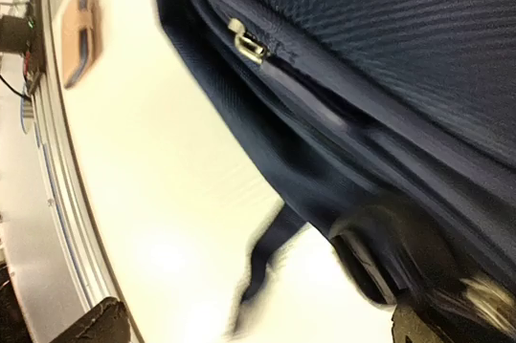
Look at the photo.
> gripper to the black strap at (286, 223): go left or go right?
right
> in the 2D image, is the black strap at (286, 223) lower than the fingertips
no
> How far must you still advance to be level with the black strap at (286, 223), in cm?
9.2 centimetres
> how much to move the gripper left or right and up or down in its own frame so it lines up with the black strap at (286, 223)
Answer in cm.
1.1 centimetres to the right and 3.6 centimetres down
